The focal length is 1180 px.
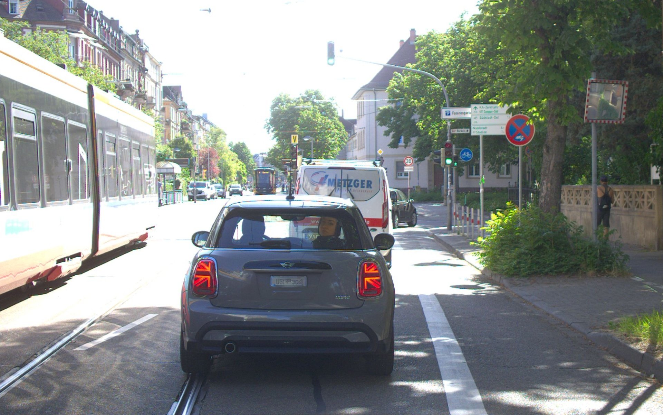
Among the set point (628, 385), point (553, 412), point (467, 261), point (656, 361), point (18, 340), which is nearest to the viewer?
point (553, 412)

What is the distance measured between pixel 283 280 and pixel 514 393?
1.95 m

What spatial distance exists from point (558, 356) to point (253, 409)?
13.5 feet

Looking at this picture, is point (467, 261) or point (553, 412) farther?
point (467, 261)

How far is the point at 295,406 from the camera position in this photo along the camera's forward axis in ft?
27.1

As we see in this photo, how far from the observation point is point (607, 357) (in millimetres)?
11287

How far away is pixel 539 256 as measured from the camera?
2010 centimetres

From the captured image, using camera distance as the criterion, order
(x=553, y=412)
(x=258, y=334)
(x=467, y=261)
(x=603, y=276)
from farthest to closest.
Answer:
(x=467, y=261), (x=603, y=276), (x=258, y=334), (x=553, y=412)

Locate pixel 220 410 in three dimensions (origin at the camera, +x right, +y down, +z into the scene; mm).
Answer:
(-744, 1409, 8103)

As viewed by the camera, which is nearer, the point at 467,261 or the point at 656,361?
the point at 656,361

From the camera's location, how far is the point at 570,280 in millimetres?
19243

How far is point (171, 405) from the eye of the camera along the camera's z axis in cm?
830

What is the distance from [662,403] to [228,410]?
3297 millimetres

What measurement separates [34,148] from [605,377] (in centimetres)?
780

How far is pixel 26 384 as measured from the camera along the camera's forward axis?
9234 mm

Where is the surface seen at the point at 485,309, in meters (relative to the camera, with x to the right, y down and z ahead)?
(2.04, 1.38, 15.51)

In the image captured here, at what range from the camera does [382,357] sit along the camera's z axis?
895 cm

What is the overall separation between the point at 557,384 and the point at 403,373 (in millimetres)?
1256

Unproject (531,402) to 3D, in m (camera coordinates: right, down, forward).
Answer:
(1.49, 1.46, 8.75)

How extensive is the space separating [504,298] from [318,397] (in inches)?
358

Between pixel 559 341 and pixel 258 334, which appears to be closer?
pixel 258 334

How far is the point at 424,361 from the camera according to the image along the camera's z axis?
1053cm

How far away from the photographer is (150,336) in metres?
11.9
